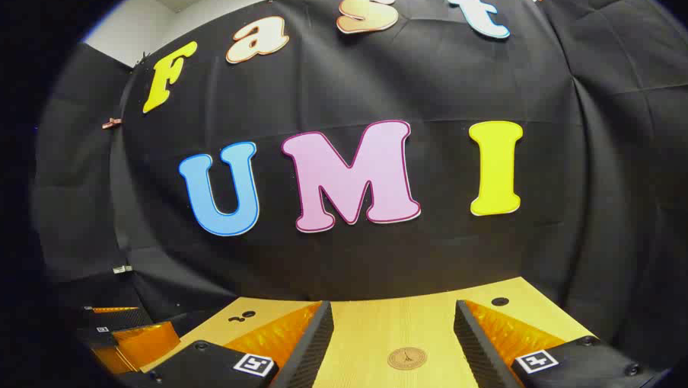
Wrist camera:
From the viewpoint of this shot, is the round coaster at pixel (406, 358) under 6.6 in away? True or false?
False
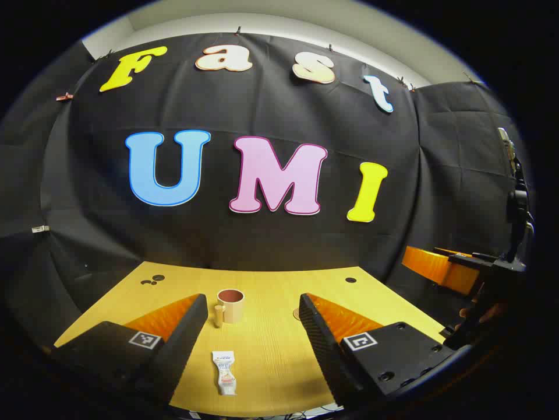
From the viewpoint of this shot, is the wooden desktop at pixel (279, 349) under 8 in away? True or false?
False
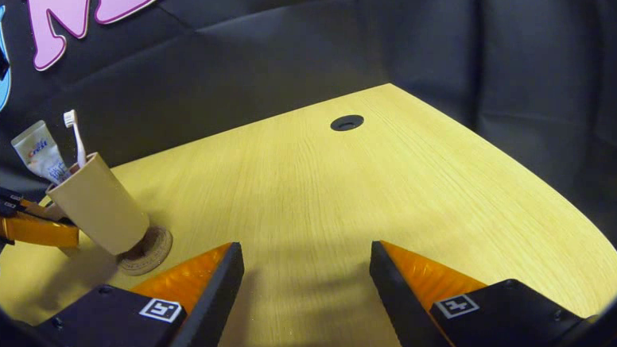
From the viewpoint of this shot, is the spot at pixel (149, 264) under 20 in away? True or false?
True
